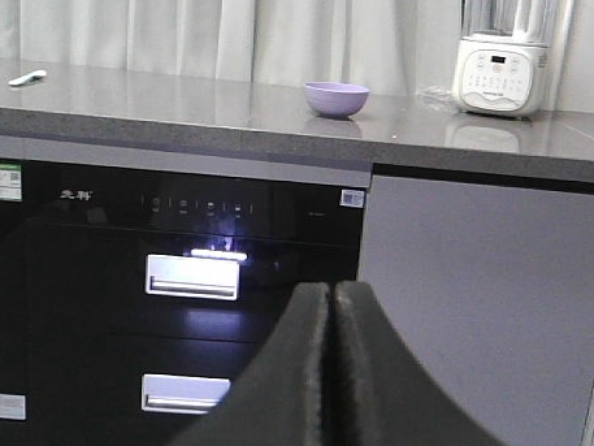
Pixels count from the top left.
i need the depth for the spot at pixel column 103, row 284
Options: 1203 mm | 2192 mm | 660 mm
1203 mm
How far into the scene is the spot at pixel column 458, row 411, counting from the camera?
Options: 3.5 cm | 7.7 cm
7.7 cm
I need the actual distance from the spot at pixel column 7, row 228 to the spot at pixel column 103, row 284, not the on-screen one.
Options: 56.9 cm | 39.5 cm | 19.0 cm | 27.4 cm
19.0 cm
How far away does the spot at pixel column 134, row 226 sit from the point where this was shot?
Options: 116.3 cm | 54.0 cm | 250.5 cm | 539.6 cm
116.3 cm
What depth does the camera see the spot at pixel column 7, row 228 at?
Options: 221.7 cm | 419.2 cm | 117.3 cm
117.3 cm
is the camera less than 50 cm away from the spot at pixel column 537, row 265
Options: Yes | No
No
